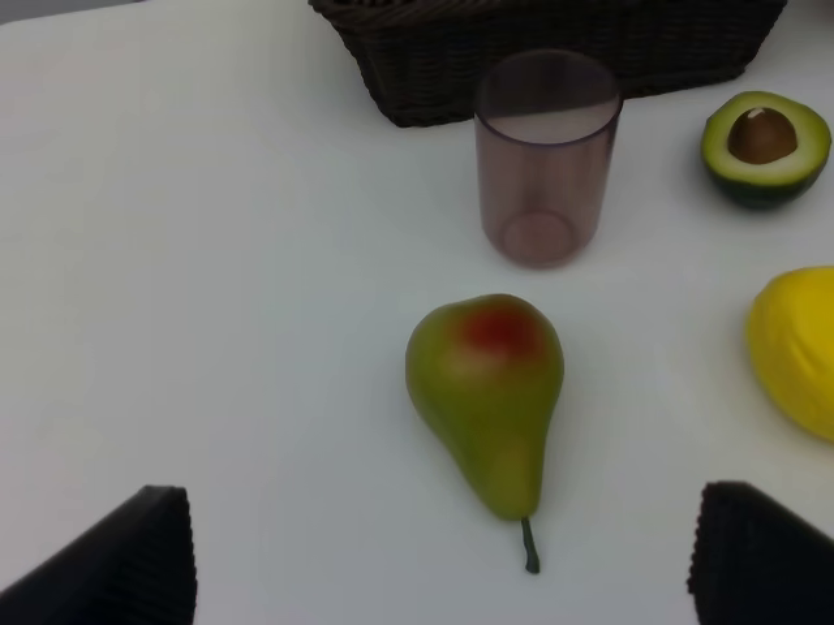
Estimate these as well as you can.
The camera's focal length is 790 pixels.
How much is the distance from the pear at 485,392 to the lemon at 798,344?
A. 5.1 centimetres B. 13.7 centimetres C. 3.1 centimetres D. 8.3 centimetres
B. 13.7 centimetres
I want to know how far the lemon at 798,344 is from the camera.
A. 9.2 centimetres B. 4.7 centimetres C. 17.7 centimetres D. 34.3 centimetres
D. 34.3 centimetres
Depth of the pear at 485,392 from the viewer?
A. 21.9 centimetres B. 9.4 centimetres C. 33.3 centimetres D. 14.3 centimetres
C. 33.3 centimetres
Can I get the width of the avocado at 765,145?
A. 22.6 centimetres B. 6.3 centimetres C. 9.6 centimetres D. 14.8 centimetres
B. 6.3 centimetres
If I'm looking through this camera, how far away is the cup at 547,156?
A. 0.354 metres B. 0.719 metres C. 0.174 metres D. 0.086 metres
A. 0.354 metres
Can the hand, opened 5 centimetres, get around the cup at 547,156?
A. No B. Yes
A. No
